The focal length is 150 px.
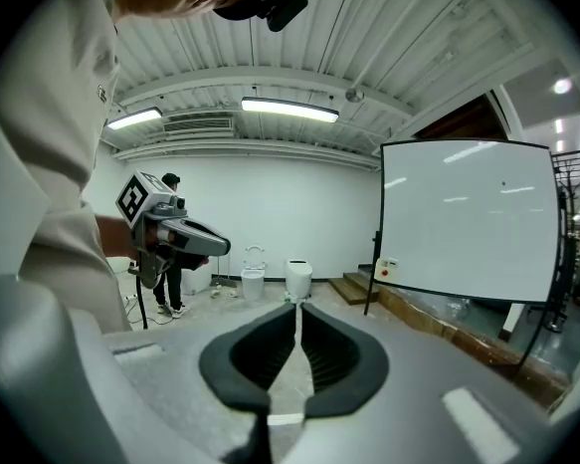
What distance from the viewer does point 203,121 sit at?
75.42 inches

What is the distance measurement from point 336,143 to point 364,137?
21.77 inches

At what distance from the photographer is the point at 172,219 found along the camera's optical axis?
8.11 inches

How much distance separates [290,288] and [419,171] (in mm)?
2250

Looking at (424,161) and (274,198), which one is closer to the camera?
(424,161)

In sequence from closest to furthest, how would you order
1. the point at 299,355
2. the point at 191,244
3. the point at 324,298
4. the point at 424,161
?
the point at 191,244, the point at 424,161, the point at 299,355, the point at 324,298

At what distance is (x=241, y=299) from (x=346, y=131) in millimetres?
3344

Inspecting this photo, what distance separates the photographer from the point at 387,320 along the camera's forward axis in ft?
5.280

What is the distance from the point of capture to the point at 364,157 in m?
2.515

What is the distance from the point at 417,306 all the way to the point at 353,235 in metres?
1.909

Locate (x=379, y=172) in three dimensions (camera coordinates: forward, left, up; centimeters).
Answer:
(307.8, -212.6, 141.3)

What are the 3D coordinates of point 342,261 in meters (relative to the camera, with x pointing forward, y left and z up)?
(3.085, -1.134, -0.639)

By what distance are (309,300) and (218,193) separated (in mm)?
2546

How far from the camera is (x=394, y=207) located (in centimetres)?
76.4

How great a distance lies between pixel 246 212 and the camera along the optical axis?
280.0cm

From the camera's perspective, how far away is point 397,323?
4.910 feet

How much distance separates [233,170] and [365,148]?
274.4 centimetres

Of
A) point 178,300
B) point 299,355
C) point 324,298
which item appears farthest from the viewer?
point 324,298

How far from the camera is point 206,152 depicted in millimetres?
2612

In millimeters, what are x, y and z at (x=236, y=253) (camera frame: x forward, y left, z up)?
(2823, 1044, -417)

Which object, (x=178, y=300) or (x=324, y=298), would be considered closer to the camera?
(x=178, y=300)

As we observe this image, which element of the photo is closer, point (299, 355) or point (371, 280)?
point (371, 280)

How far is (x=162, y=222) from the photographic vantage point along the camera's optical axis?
7.29 inches
